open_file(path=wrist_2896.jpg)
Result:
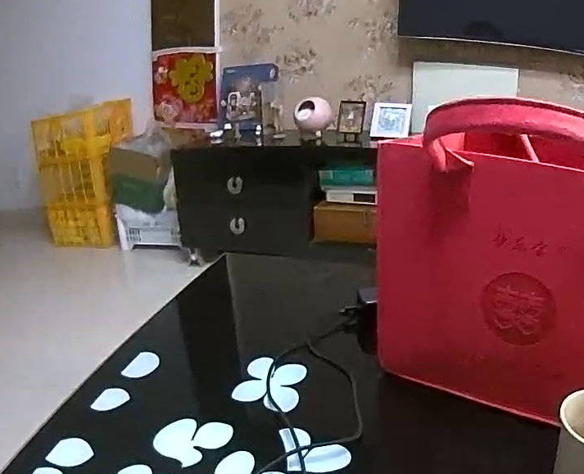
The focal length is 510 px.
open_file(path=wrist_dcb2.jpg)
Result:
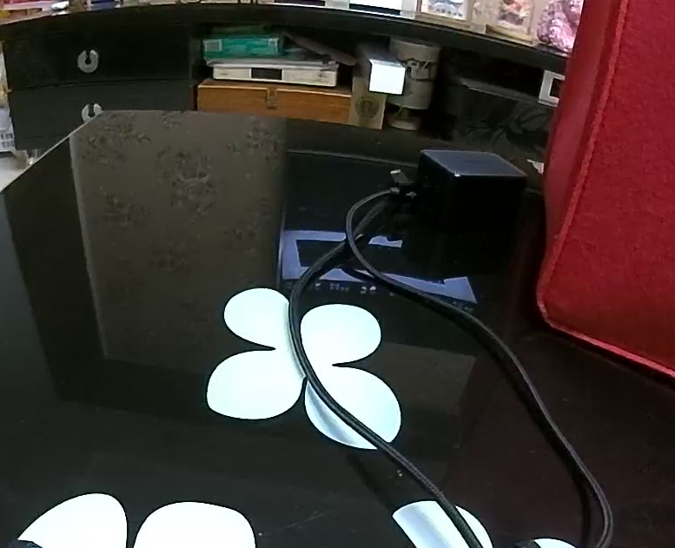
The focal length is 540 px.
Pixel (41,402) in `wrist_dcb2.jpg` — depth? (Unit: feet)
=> 0.6
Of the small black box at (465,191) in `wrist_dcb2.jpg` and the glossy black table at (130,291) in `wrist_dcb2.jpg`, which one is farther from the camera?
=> small black box
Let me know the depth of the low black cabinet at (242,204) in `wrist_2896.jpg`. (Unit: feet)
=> 5.6
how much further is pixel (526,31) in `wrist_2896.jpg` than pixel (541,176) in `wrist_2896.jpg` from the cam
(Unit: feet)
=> 3.7
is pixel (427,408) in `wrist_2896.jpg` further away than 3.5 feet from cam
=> no
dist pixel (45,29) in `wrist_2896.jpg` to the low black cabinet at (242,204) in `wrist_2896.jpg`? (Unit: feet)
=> 5.7
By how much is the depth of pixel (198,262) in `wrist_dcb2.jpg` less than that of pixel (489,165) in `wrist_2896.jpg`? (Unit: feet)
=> 0.4
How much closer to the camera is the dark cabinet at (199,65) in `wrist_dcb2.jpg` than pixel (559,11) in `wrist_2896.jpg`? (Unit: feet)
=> 0.7
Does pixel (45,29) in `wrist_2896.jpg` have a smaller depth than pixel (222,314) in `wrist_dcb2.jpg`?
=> no
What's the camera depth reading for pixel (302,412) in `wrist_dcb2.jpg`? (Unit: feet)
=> 0.6
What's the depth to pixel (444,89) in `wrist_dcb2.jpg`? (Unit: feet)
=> 4.1
